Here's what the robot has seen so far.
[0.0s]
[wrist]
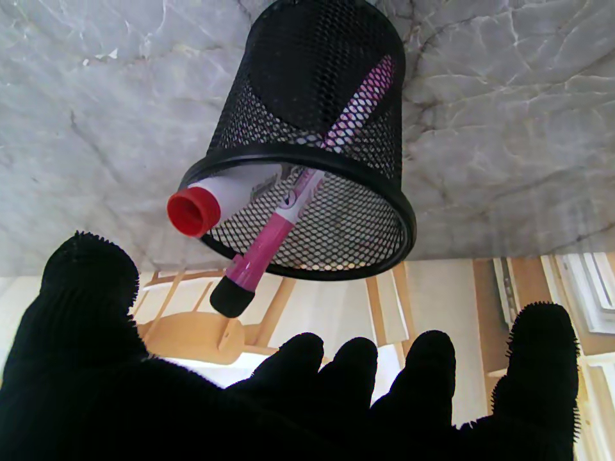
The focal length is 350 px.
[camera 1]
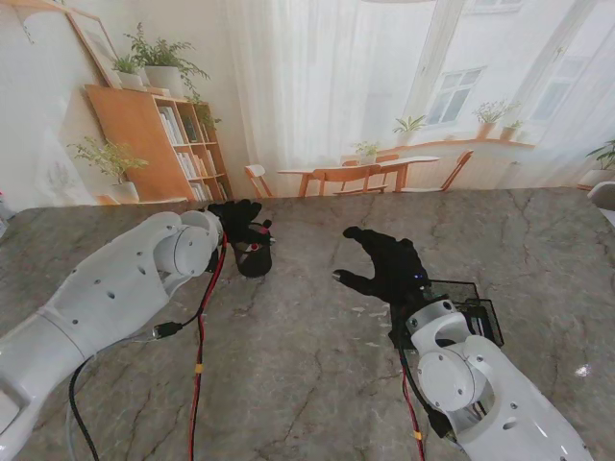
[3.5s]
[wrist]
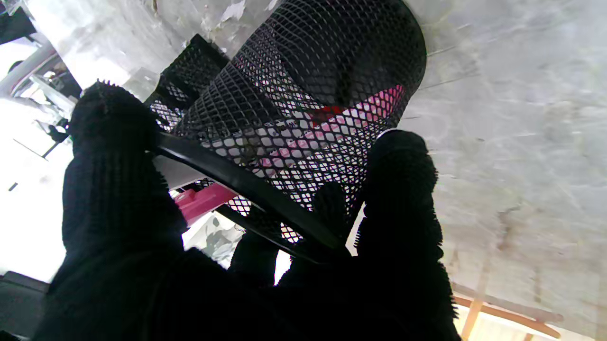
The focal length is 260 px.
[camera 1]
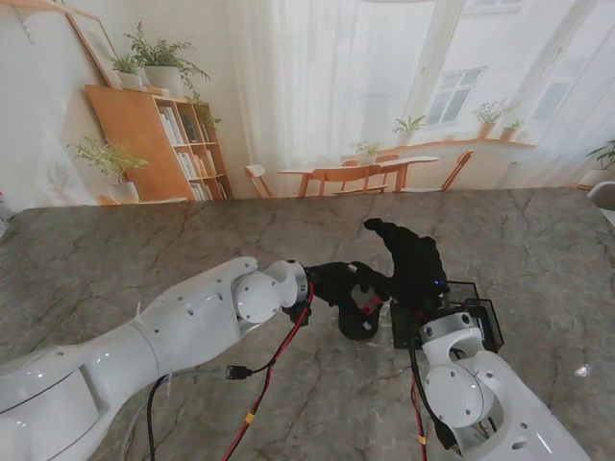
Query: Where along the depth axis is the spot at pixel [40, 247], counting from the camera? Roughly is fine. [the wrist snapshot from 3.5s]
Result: 243cm.
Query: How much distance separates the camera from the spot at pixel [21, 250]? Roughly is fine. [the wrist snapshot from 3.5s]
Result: 237cm.
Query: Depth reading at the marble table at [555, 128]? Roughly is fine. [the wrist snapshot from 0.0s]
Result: 19cm.
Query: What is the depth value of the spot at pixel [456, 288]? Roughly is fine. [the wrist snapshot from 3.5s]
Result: 37cm.
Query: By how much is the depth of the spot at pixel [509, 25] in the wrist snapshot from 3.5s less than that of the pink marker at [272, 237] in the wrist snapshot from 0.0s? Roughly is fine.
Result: 6cm.
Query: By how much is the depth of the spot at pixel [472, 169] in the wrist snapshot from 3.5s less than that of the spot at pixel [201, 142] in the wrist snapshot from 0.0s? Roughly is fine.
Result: 9cm.
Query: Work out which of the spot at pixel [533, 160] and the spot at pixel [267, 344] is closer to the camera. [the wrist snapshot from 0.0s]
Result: The spot at pixel [533, 160].
